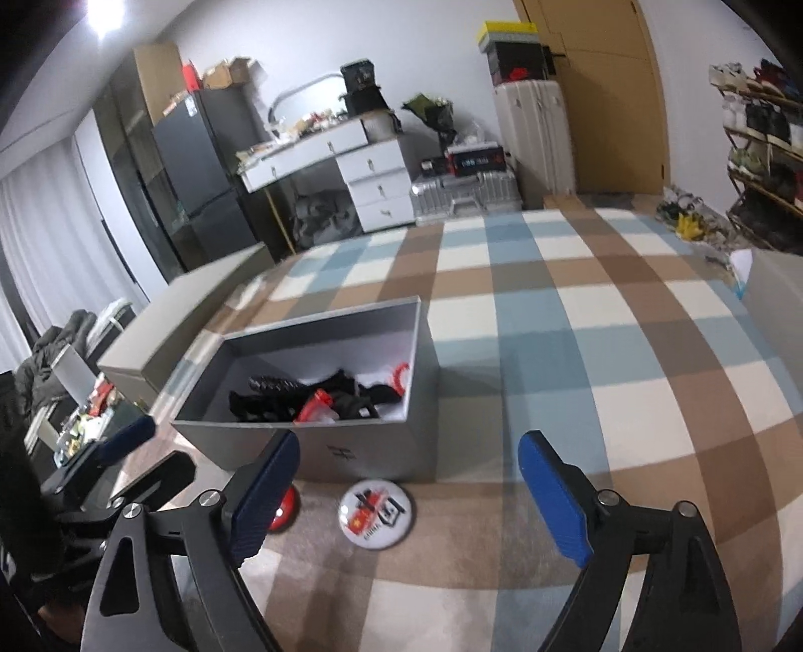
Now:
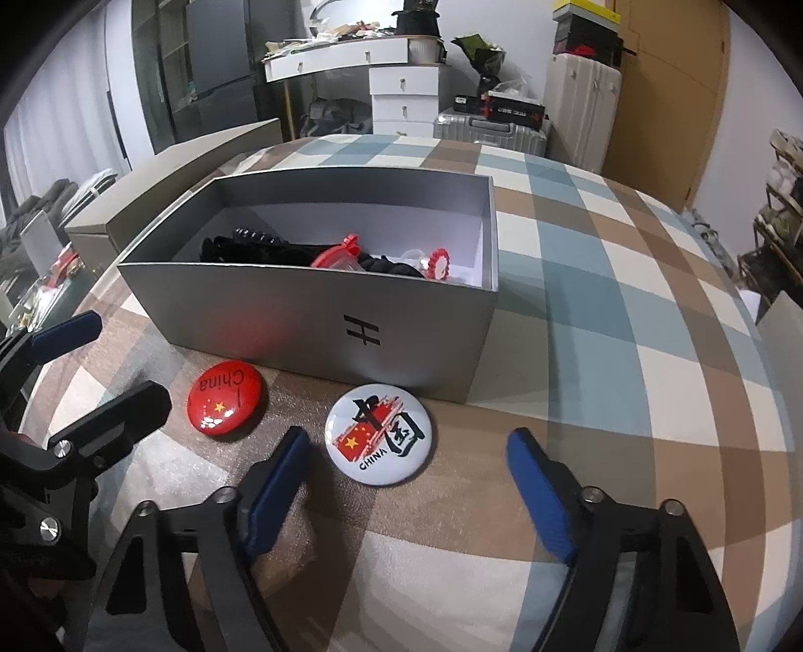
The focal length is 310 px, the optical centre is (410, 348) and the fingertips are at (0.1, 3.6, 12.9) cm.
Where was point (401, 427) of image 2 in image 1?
[388, 507]
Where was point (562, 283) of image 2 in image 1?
[517, 354]
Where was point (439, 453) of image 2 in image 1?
[419, 520]
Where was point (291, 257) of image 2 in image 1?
[294, 400]
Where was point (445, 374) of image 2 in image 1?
[411, 467]
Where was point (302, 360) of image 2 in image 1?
[317, 473]
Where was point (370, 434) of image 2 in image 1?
[368, 515]
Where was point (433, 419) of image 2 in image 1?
[412, 497]
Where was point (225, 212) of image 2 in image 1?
[239, 361]
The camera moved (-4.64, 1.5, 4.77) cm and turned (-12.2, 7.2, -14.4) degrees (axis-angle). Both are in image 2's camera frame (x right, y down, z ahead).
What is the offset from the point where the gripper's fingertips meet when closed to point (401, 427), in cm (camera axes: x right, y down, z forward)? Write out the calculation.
In image 1: (388, 507)
Lens distortion: too large to triangulate
Depth ≈ 12.0 cm
Right of the camera = (x - centre x) × depth / focal length = (401 - 410) × 12.0 / 310 = -0.3 cm
Down from the camera = (y - centre y) × depth / focal length = (427 - 348) × 12.0 / 310 = 3.1 cm
Offset = (right, down, depth) - fingertips = (-0.3, 3.1, 12.0) - (0.1, 3.6, 12.9) = (-0.4, -0.5, -0.9) cm
Between the fingers? yes
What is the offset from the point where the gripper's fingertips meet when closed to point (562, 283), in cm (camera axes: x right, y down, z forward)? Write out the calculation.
In image 1: (517, 354)
Lens distortion: too large to triangulate
Depth ≈ 18.7 cm
Right of the camera ≈ 10.2 cm
Down from the camera ≈ -4.4 cm
Offset = (right, down, depth) - fingertips = (10.2, -4.4, 18.7) - (0.1, 3.6, 12.9) = (10.1, -8.0, 5.8) cm
Between the fingers? no
